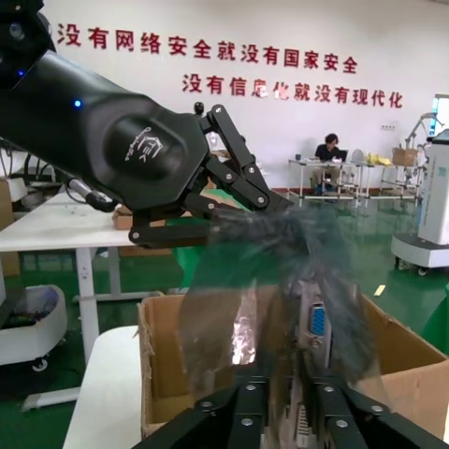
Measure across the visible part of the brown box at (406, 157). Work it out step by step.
Real size: about 34.7 cm
Edges: (393, 156), (416, 158)
Apparent size = sqrt((416 - 393)^2 + (158 - 156)^2) = 23 px
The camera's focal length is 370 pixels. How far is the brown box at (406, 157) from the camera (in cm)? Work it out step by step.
Distance from the camera = focal length * real size / apparent size = 370 * 34.7 / 23 = 558.2 cm
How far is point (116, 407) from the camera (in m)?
0.527
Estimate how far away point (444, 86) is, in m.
6.268
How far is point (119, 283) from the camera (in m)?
2.370
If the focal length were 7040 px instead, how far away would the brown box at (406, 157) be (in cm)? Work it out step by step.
Distance from the camera = focal length * real size / apparent size = 7040 * 34.7 / 23 = 10621.2 cm
